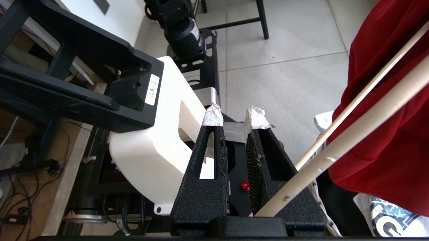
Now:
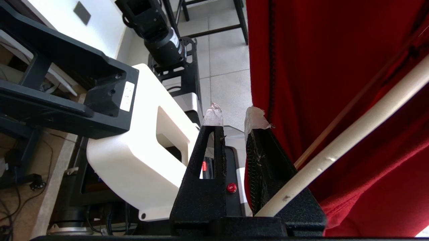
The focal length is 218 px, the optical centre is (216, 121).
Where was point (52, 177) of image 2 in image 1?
[68, 163]
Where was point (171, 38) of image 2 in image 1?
[191, 30]
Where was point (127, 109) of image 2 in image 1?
[152, 103]
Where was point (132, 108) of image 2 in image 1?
[157, 103]
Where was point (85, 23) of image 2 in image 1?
[104, 13]
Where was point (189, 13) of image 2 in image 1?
[207, 4]
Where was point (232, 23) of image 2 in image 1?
[251, 16]
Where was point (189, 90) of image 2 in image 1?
[209, 85]
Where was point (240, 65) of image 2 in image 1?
[257, 60]
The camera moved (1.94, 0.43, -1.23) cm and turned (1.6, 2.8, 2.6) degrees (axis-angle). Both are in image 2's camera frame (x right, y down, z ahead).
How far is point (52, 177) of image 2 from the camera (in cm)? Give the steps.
Same point in image 1: (68, 163)
Lens distortion: small
Without the rotation = (68, 163) rotated by (-1.6, -2.8, -2.6) degrees = (53, 178)
Shift in x = 53 - 52 = 1 px, too small to triangulate
Depth by eye ≈ 110.1 cm
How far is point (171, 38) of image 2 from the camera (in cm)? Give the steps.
Same point in image 1: (191, 30)
Lens distortion: small
Without the rotation = (191, 30) rotated by (-1.6, -2.8, -2.6) degrees = (177, 38)
Shift in x = 177 - 171 = 6 px, too small to triangulate
Depth by eye ≈ 55.9 cm
